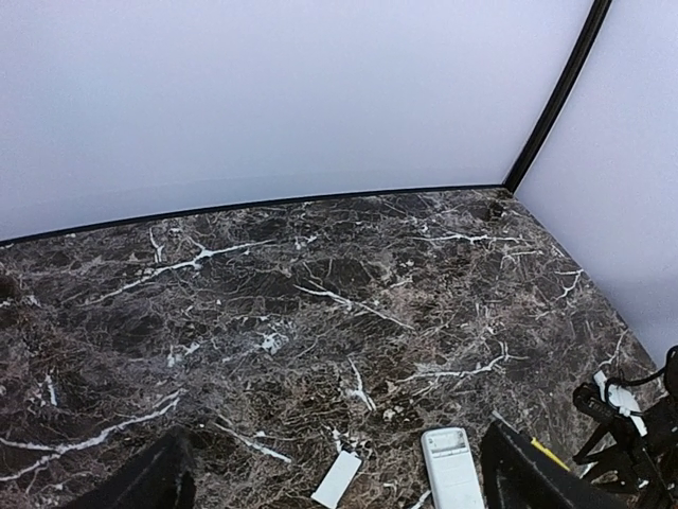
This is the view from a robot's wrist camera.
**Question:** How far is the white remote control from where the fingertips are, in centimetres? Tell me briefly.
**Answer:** Around 31.7 cm, I'd say.

